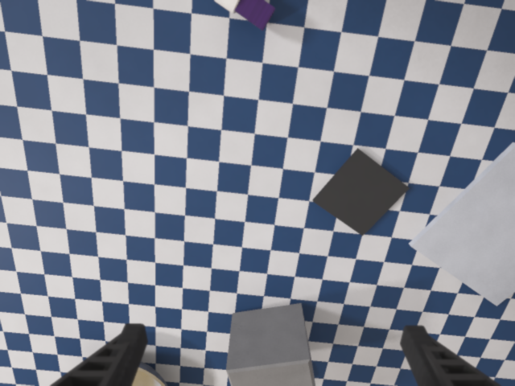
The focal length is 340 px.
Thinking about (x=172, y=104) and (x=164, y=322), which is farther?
(x=164, y=322)

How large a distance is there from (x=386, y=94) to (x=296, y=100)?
56mm

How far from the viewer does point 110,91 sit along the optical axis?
213 millimetres

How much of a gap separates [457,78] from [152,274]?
25.1 cm

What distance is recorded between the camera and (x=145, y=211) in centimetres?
24.5

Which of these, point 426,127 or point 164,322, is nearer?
point 426,127

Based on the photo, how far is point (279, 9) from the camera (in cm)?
19.4

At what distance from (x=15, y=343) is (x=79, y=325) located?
0.064m

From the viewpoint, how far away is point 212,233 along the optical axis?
0.826 ft

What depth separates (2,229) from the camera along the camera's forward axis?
9.95 inches

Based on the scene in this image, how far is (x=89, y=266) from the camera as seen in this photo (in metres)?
0.265

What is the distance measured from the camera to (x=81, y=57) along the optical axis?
0.673ft

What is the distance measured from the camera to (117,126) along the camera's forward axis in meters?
0.221

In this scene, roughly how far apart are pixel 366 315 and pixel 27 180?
0.276m

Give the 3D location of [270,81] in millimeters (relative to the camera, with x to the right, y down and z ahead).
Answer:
(8, -69, 209)

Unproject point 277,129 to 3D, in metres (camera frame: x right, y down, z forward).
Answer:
(0.013, -0.041, 0.221)

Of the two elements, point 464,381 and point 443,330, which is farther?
point 443,330
